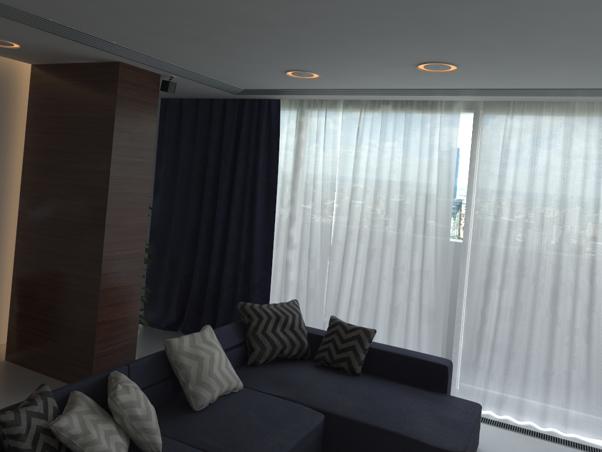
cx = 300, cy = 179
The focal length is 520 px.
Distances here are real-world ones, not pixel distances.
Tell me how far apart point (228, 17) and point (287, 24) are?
0.30 m

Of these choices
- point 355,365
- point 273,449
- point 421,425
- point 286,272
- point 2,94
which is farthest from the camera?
point 286,272

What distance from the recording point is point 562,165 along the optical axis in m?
4.04

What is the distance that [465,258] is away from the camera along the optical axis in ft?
14.7

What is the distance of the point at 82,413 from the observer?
7.96 ft

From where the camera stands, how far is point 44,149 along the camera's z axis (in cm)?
435

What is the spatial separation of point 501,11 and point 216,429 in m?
2.62

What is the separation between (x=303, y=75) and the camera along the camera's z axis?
152 inches

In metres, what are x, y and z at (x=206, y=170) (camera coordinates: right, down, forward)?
(-1.02, -0.09, 5.64)

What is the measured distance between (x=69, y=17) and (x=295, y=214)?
9.42ft

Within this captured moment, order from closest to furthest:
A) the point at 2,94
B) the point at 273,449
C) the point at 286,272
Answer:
the point at 273,449
the point at 2,94
the point at 286,272

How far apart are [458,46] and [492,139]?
68.2 inches

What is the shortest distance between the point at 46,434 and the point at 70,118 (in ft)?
8.63

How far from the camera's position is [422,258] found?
4.54 metres

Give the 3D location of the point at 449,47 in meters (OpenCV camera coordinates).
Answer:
(0.81, -0.72, 2.82)

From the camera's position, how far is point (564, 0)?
2.03 meters

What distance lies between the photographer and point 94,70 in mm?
4116

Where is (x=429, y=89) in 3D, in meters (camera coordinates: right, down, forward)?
(0.99, -0.70, 4.01)

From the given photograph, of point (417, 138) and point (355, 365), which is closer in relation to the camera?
point (355, 365)

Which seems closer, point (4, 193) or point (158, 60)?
point (158, 60)

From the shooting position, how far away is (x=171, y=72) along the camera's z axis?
4.22 metres

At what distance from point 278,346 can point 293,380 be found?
15.1 inches
